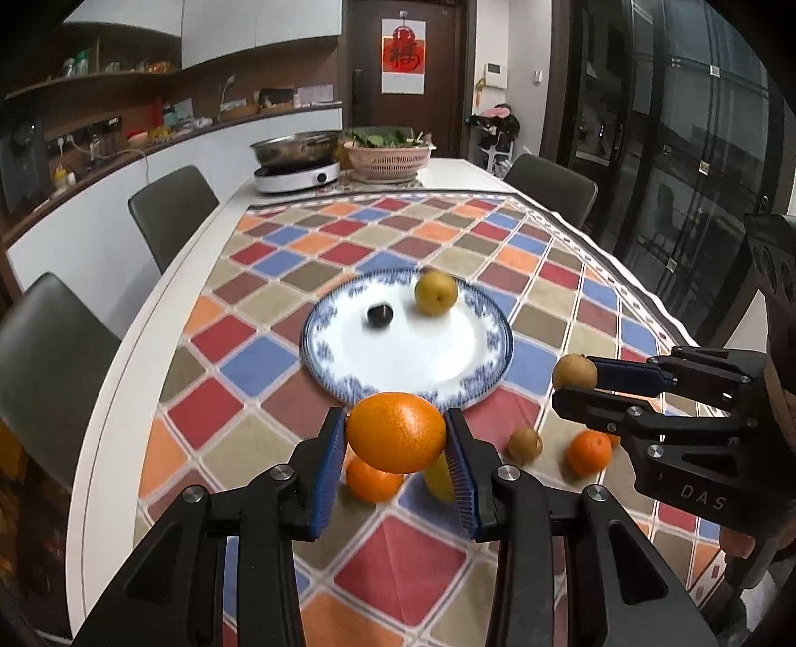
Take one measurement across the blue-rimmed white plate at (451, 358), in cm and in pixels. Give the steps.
True size ≈ 21.7 cm
Edge pixels: (303, 333), (512, 343)
Size in pixels = √((512 − 303)² + (343 − 333)²) = 209 px
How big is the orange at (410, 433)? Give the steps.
True size ≈ 3.5 cm
Edge pixels: (347, 433), (446, 433)
Size in pixels = 446 − 347 = 99 px
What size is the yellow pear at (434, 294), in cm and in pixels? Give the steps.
True size ≈ 5.0 cm
Edge pixels: (426, 314), (444, 273)
Size in pixels = √((444 − 426)² + (314 − 273)²) = 45 px
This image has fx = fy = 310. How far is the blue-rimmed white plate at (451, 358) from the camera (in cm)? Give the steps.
Depth = focal length × true size ÷ size in pixels = 310 × 21.7 ÷ 209 = 32.2 cm
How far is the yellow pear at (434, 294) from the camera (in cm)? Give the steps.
Depth = focal length × true size ÷ size in pixels = 310 × 5.0 ÷ 45 = 34.4 cm
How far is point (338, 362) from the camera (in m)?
0.287
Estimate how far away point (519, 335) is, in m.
0.329
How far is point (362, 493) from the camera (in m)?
0.185
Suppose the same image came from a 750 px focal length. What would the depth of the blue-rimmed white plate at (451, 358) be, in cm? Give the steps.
Depth = focal length × true size ÷ size in pixels = 750 × 21.7 ÷ 209 = 77.9 cm
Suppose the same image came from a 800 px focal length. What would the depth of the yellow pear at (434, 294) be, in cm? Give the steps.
Depth = focal length × true size ÷ size in pixels = 800 × 5.0 ÷ 45 = 88.9 cm
